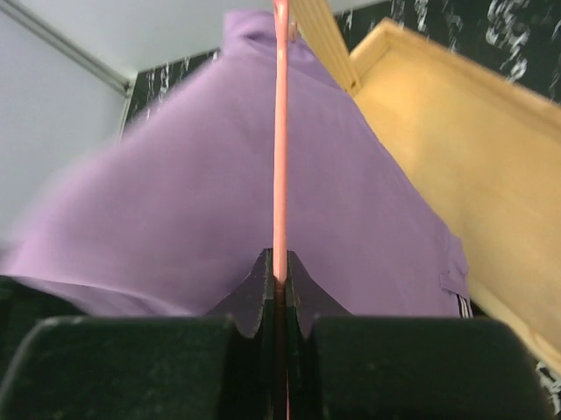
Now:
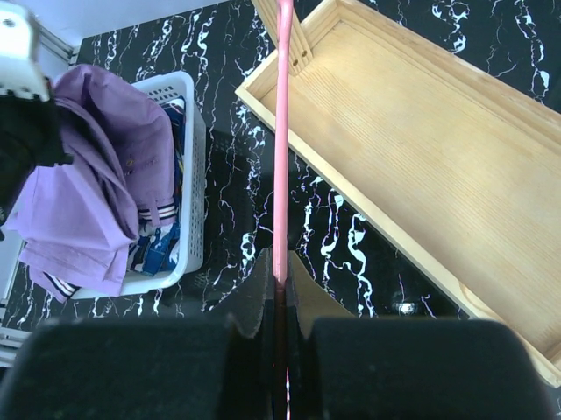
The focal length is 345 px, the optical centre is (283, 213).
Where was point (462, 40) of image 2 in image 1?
[520, 67]
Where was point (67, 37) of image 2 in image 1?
[124, 70]
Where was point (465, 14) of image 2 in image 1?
[523, 38]
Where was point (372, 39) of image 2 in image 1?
[422, 68]
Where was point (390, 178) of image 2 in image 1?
[446, 211]
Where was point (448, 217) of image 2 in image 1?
[511, 254]
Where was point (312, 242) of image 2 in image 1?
hidden
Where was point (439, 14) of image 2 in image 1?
[494, 40]
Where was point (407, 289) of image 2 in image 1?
hidden
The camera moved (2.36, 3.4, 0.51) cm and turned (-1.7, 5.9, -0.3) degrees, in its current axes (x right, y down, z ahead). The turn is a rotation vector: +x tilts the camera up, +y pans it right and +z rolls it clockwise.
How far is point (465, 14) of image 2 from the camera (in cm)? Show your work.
In image 1: (523, 38)
Lens distortion: small
Corrected for the turn = (523, 38) rotated by (1.7, -5.9, 0.3) degrees = (478, 38)
Parallax in y = 38 - 14 = 24 px
Pixels from centre = 38 - 213 = -175 px
Depth = (focal length · move down - pixels from centre · move ahead) / parallax = (345 · 3.4 - (-175) · 0.51) / 24 = (1173 - (-89.25)) / 24 = 1262.25 / 24 = 52.6 cm
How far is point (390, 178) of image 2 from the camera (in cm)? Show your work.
In image 1: (446, 211)
Lens distortion: small
Corrected for the turn = (446, 211) rotated by (1.7, -5.9, 0.3) degrees = (405, 202)
Parallax in y = 202 - 178 = 24 px
Pixels from centre = 202 - 213 = -11 px
Depth = (focal length · move down - pixels from centre · move ahead) / parallax = (345 · 3.4 - (-11) · 0.51) / 24 = (1173 - (-5.61)) / 24 = 1178.61 / 24 = 49.1 cm
